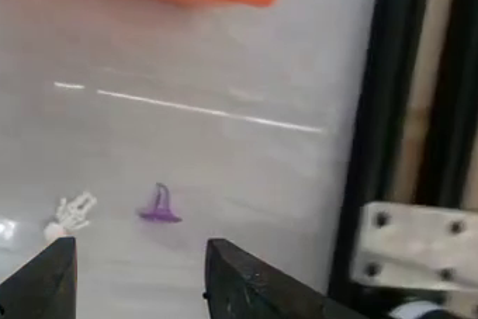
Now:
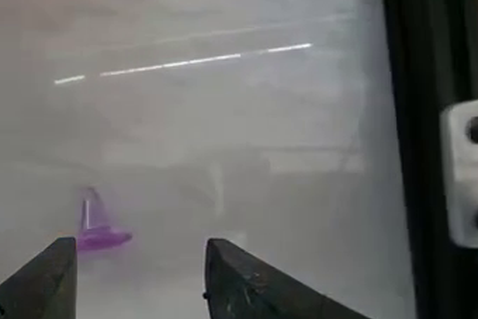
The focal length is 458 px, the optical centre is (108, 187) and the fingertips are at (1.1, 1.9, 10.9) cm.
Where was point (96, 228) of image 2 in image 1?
[163, 208]
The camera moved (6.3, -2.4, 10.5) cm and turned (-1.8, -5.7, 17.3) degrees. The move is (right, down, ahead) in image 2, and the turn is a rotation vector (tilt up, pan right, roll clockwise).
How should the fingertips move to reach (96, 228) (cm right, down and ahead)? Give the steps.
Match in image 1: (163, 208)
Lens distortion: small
Without the rotation = (163, 208) rotated by (1.8, 5.7, -17.3) degrees = (211, 170)
Disparity in x = 211 - 96 = 115 px
Pixels from centre = 211 - 108 = 103 px
Depth = (focal length * move right - pixels from centre * move ahead) / disparity = (458 * 6.3 - 103 * 10.5) / 115 = (2885.4 - 1081.5) / 115 = 1803.9 / 115 = 15.7 cm
Right of the camera = (x - centre x) * depth / focal length = (96 - 108) * 15.7 / 458 = -0.4 cm
Down from the camera = (y - centre y) * depth / focal length = (228 - 187) * 15.7 / 458 = 1.4 cm
From the fingertips = (right, down, depth) - fingertips = (-0.4, 1.4, 15.7) - (1.1, 1.9, 10.9) = (-1.5, -0.5, 4.8) cm
Between the fingers? no
